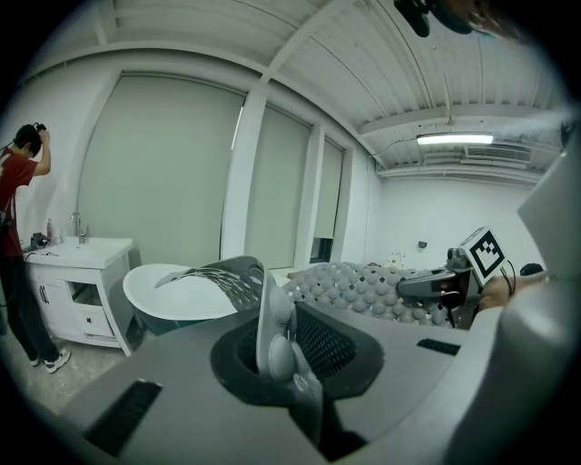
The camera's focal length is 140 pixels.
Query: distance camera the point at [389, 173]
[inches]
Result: Looks like 99 inches.
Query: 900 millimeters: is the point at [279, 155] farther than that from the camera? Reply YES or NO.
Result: YES
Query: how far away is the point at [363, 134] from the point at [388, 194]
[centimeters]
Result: Roughly 168 centimeters in a straight line.
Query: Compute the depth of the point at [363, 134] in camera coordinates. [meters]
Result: Around 1.83 meters.
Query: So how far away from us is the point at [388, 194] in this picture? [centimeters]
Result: Roughly 284 centimeters from the viewpoint.
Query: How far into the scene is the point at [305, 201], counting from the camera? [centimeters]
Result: Estimated at 180 centimeters.
